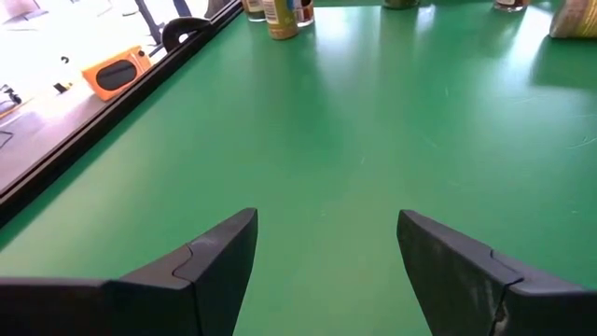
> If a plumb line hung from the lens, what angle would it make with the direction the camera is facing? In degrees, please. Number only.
44
